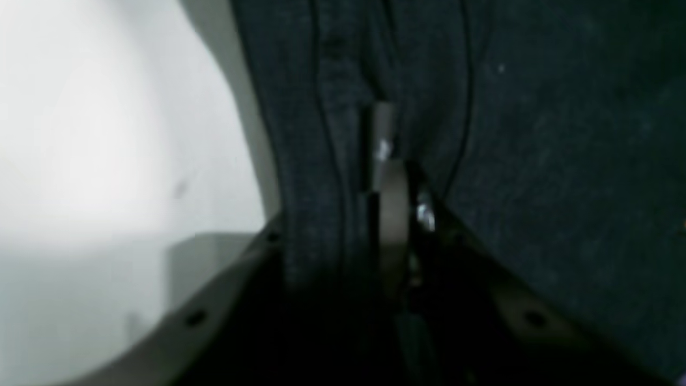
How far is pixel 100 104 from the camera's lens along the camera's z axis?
0.113m

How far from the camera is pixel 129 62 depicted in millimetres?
112

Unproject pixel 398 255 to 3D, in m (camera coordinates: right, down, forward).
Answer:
(0.015, 0.016, 0.092)

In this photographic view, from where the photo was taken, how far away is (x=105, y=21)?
0.110 m

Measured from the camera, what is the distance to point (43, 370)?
12.5cm

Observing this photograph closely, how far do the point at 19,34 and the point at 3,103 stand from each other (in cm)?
2.1

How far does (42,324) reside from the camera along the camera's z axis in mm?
123

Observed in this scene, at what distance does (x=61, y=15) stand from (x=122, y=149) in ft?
0.137

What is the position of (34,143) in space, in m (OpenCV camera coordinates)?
(-0.094, -0.015, 0.113)

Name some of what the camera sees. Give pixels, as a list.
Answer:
- folded black T-shirt (564, 145)

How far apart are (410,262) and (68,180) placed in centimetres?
10.8

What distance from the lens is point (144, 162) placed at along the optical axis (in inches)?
4.64

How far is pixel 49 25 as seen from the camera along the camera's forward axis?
0.109m

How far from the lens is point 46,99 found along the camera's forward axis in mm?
112

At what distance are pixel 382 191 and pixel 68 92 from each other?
100mm
